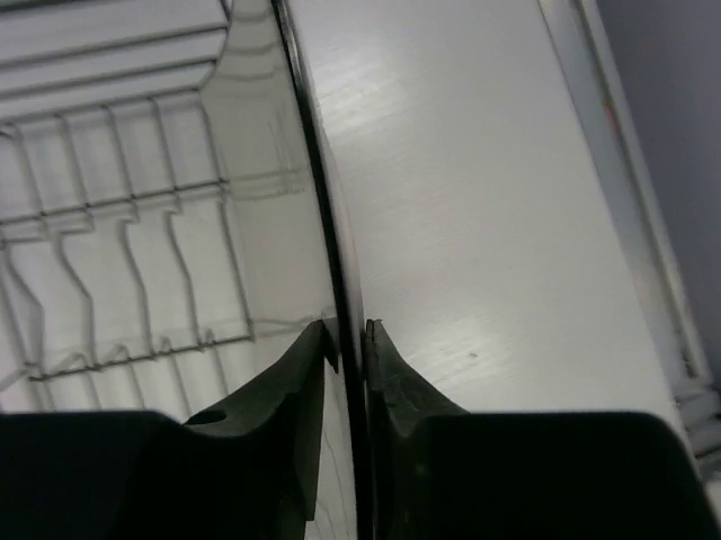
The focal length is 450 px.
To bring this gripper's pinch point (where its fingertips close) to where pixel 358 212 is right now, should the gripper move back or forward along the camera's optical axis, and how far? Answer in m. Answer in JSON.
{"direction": "forward", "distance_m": 0.176}

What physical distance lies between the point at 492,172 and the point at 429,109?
0.07m

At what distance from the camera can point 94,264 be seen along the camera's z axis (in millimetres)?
317

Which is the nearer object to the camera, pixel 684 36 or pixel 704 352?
pixel 684 36

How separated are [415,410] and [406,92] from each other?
285 millimetres

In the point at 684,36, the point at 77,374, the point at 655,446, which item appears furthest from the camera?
the point at 77,374

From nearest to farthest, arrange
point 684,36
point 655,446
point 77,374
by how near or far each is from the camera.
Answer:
1. point 655,446
2. point 684,36
3. point 77,374

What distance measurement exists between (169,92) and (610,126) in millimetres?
324

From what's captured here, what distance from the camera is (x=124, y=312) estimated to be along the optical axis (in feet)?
1.05

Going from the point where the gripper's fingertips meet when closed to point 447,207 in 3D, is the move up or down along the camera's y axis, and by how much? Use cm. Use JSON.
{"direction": "up", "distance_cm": 6.8}

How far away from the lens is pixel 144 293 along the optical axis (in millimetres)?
321

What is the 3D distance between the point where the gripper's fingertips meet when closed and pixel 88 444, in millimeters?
118

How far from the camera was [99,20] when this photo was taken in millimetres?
300

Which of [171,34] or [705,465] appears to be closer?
[171,34]

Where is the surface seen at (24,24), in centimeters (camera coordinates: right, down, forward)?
(-22.9, -16.8, 29.8)

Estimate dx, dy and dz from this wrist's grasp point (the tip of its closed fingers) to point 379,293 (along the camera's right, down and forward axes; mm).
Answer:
(17, -4, 184)

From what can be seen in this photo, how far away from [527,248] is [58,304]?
348 mm

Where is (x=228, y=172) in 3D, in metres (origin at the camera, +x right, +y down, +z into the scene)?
(-0.094, -0.071, 0.311)

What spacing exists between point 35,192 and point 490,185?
326mm

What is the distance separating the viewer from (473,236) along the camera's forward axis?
1.089 feet

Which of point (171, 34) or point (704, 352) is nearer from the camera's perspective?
point (171, 34)

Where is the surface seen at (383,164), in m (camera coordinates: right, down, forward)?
(0.015, -0.078, 0.322)

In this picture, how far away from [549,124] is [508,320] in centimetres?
14.9

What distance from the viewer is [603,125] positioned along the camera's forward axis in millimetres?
335

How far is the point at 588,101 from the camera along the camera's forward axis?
33.1cm

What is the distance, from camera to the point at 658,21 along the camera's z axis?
28.7 centimetres

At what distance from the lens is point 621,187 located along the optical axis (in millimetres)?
342
